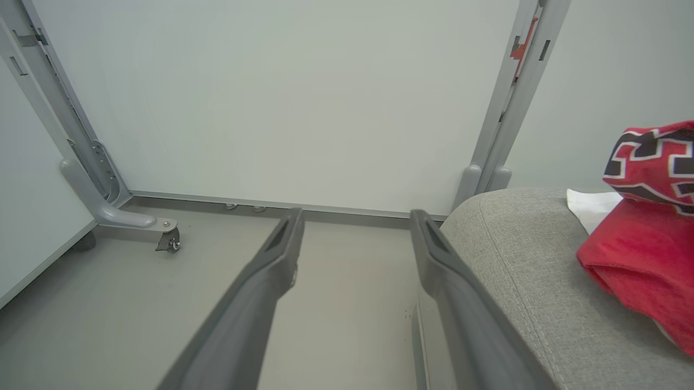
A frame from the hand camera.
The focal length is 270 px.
> What is the distance between the camera and the surface at (x=188, y=312)? (in meters)
I'd say 0.597 meters.
> Which one is closer up, the surface at (x=203, y=13) or the surface at (x=614, y=333)?
Should be the surface at (x=614, y=333).
> Work out how far the surface at (x=572, y=17) is from the camera's viewpoint. (in meters)
Depth: 0.457 meters.
> Now find how far the surface at (x=137, y=367) is from the surface at (x=572, y=17). (in meters)
Just about 1.049 meters.
